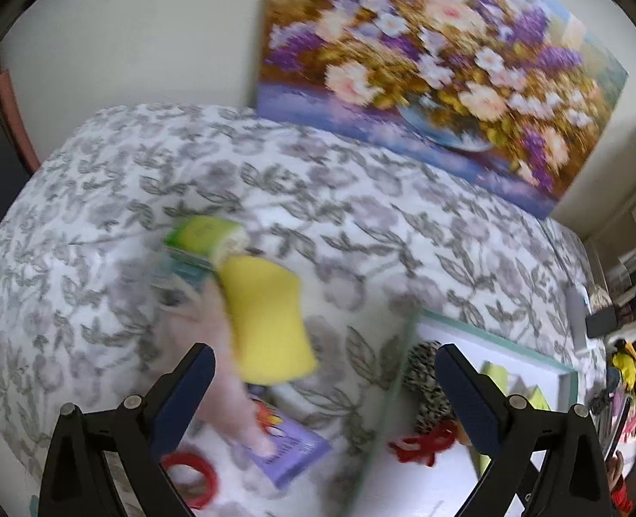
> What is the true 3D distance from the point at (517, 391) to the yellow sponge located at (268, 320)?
300 millimeters.
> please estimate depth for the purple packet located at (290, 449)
164 millimeters.
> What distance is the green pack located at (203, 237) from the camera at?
207 millimeters.
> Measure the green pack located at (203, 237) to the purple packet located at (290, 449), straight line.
184 millimeters.
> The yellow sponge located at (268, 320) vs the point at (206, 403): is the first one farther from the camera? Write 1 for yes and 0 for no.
1
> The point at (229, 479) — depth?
160 millimeters.
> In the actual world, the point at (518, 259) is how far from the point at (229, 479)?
464 millimeters.
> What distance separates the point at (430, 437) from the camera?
170 millimeters.
